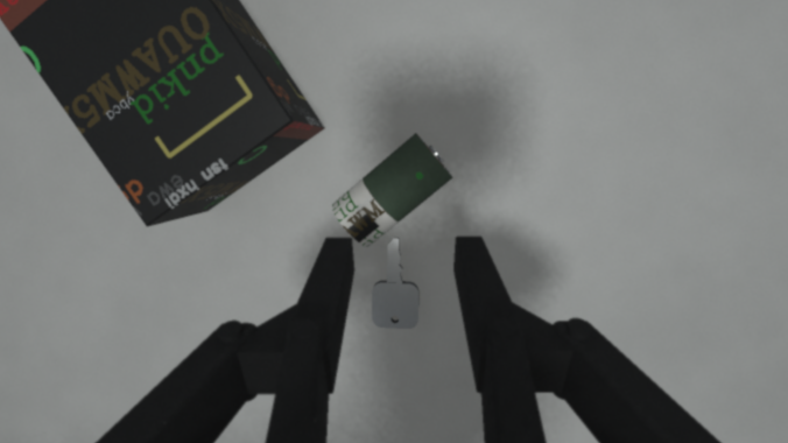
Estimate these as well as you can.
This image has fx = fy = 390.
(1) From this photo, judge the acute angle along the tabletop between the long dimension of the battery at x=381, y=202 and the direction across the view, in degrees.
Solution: 40°
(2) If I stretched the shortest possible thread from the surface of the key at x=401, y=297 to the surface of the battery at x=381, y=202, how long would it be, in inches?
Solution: 0.3 in
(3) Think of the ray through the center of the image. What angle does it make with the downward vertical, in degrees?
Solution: 12°
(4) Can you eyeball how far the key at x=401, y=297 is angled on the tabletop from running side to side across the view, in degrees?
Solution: 89°
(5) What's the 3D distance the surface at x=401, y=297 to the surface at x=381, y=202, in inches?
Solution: 2.2 in
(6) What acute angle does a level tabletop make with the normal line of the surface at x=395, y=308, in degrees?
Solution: 90°
